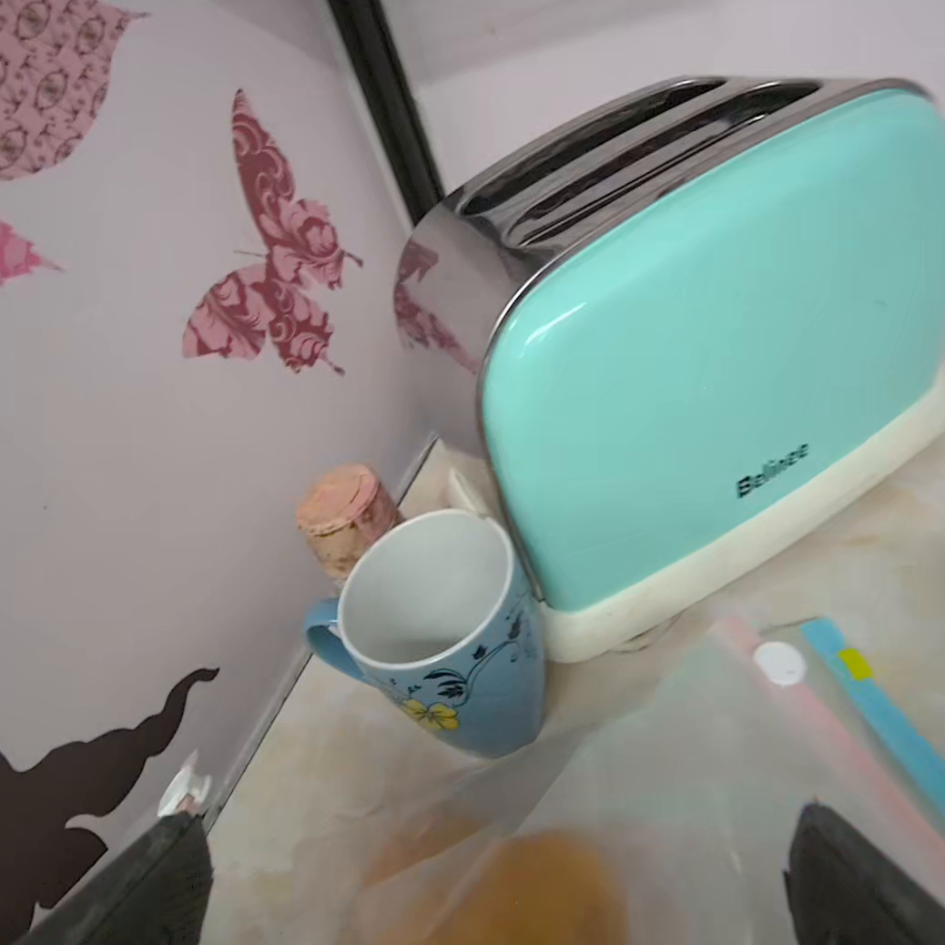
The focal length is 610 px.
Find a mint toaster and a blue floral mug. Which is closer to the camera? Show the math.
Mint toaster: pixel (672, 299), depth ≈ 23.3 cm
Blue floral mug: pixel (429, 628), depth ≈ 29.2 cm
Depths: 23.3 < 29.2
Closer to the camera: mint toaster
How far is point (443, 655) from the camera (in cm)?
23.0
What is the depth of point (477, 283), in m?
0.257
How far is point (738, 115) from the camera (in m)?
0.266
